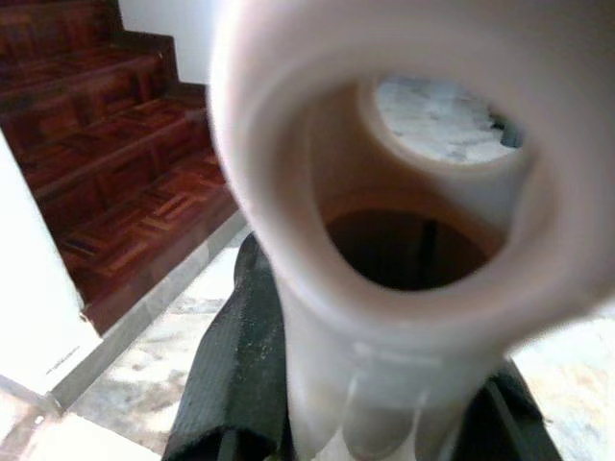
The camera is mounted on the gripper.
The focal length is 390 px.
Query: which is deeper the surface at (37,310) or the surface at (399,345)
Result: the surface at (37,310)
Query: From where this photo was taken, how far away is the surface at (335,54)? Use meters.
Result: around 0.051 m
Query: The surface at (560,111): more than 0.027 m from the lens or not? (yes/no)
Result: yes
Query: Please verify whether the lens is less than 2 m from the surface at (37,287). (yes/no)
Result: yes
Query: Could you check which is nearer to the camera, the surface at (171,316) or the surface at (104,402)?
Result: the surface at (104,402)
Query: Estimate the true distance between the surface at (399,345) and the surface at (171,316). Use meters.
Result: around 1.118 m
